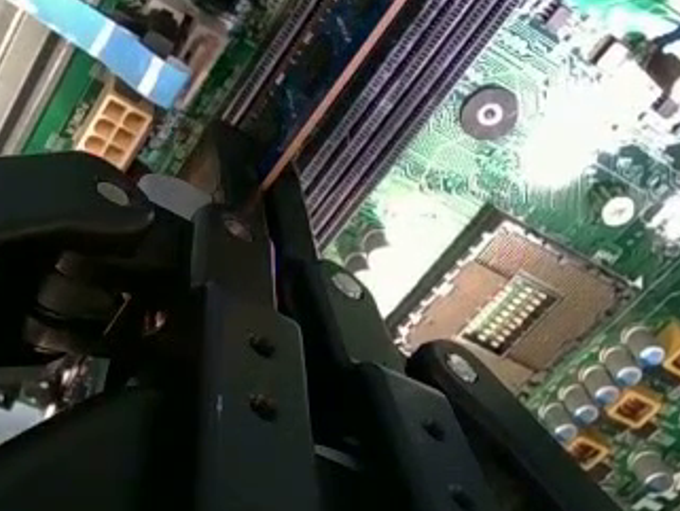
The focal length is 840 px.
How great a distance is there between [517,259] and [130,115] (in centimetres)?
9.5

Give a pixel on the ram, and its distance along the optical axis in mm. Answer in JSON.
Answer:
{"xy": [346, 71], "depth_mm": 153}

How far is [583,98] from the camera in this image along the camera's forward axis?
0.18m

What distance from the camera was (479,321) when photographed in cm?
21.1

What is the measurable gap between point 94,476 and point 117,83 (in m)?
0.10

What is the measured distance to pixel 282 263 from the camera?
0.13m

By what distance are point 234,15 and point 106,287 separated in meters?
0.07

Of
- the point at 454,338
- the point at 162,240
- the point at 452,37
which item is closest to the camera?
the point at 162,240

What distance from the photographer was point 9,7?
0.543 feet

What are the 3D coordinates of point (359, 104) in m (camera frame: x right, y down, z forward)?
(0.004, -0.030, 0.168)

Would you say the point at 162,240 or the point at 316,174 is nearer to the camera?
the point at 162,240

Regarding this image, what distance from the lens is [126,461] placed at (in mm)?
76

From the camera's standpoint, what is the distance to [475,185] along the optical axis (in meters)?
0.19

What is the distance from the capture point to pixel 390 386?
0.325ft

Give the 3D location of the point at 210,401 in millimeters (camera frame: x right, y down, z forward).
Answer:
(-12, 14, 79)

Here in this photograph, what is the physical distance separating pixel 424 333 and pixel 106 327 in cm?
11.3

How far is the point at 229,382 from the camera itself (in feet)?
0.27

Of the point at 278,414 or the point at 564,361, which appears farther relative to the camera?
the point at 564,361
